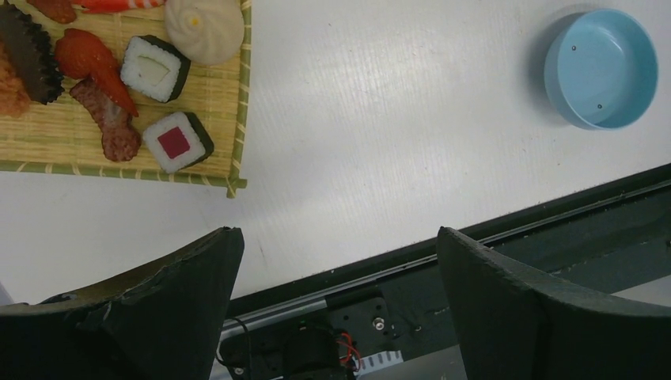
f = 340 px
Which sideways direction, right or left, would not bring the gripper nearer to the red-centred sushi block seen at <176, 138> as the camera sees it? Answer in JSON. -> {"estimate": "right"}
To slide the food seen at <203, 21> toward the centre of the photo, which side of it should you push on, left or right? Answer in JSON. -> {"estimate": "left"}
